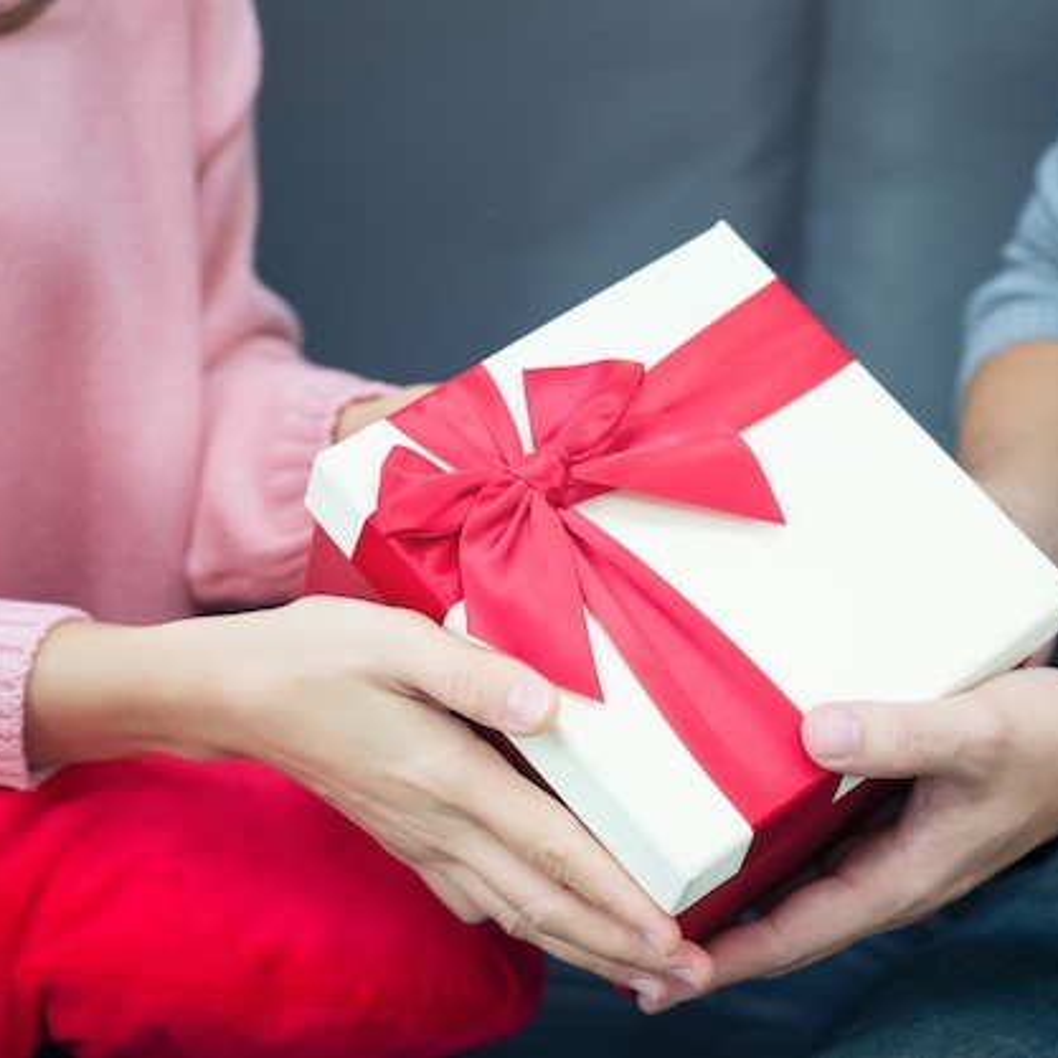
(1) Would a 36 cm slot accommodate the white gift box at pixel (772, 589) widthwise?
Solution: yes
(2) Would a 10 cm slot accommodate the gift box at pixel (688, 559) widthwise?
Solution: no
